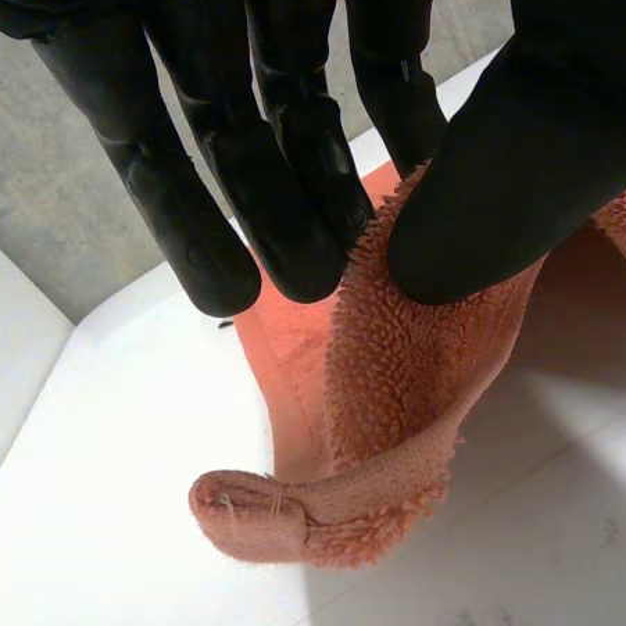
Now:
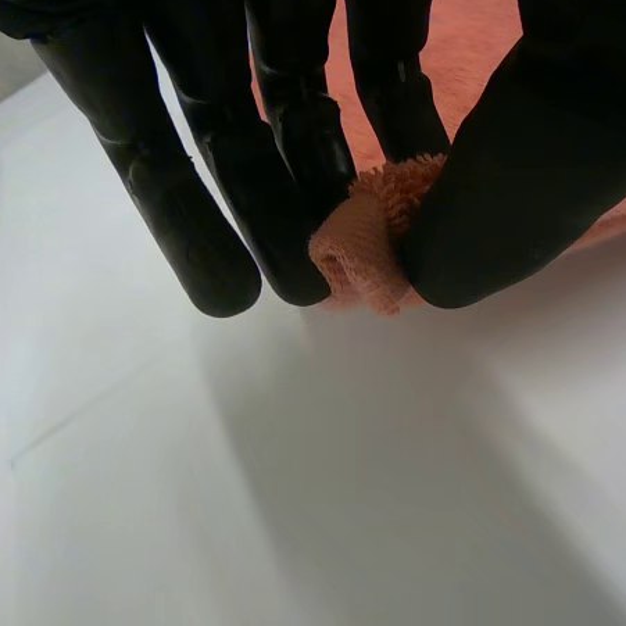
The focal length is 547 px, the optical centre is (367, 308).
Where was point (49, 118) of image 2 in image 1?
[152, 306]
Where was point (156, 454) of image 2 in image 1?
out of view
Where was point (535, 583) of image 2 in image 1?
out of view
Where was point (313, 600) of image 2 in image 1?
out of view
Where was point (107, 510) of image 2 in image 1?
out of view
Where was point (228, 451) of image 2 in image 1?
out of view
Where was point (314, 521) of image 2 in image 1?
out of view
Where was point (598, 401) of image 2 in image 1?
out of view
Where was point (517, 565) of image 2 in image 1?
out of view
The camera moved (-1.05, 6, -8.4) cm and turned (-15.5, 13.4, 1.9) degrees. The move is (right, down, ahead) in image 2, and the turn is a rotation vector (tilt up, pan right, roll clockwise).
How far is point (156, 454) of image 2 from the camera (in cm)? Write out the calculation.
Same point in image 1: out of view, so can't triangulate
Depth by eye ≈ 22.4 cm
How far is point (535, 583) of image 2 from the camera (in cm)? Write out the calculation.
Same point in image 1: out of view, so can't triangulate
Depth by eye ≈ 14.9 cm
